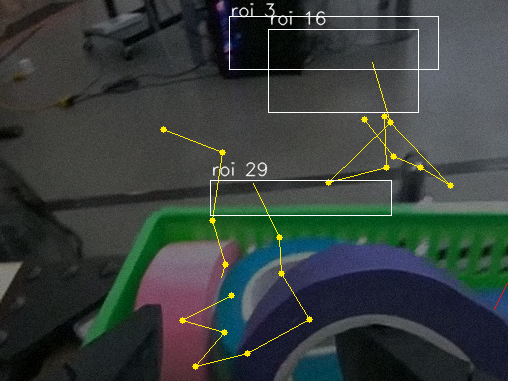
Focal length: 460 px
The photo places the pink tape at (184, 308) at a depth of 14.4 cm.
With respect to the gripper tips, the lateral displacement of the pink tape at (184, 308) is 1.8 cm to the left.
